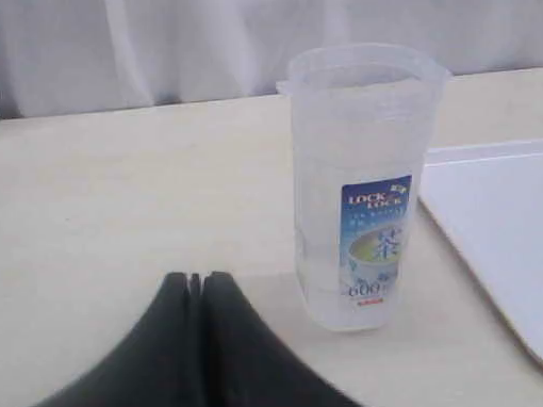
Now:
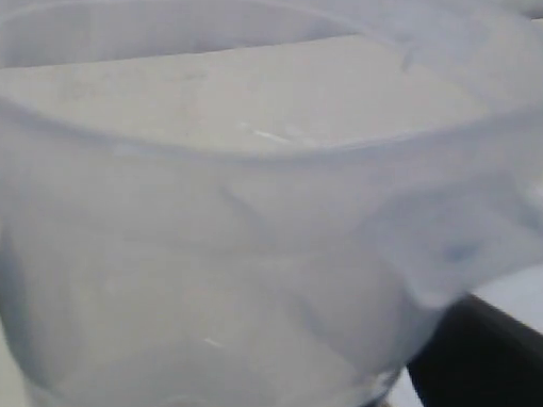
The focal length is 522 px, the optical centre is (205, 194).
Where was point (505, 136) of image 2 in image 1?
out of view
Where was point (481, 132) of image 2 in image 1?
out of view
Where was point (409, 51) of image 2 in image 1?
out of view
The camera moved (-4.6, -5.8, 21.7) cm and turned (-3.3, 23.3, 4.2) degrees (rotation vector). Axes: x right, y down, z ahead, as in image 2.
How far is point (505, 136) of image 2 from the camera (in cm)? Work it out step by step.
Match in image 1: out of view, so can't triangulate
Estimated depth ~ 40.2 cm
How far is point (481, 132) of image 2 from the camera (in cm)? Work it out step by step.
Match in image 1: out of view, so can't triangulate
Estimated depth ~ 40.4 cm
